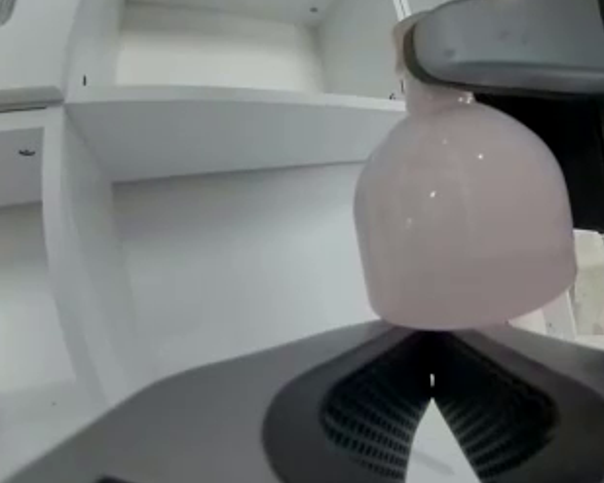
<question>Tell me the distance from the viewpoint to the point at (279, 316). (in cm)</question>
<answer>Estimated at 52.5 cm.</answer>
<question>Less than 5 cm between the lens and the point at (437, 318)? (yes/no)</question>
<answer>No</answer>
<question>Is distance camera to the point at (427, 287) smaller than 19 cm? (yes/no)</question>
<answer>Yes</answer>
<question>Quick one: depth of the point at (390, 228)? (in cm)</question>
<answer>Maybe 9.7 cm.</answer>
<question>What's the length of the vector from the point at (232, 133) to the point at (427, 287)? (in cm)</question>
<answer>Straight line: 30.2 cm.</answer>
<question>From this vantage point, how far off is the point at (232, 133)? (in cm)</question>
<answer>I'd say 33.4 cm.</answer>
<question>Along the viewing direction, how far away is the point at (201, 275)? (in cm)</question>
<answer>Maybe 48.9 cm.</answer>
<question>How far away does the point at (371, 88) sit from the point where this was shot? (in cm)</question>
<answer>Maybe 44.0 cm.</answer>
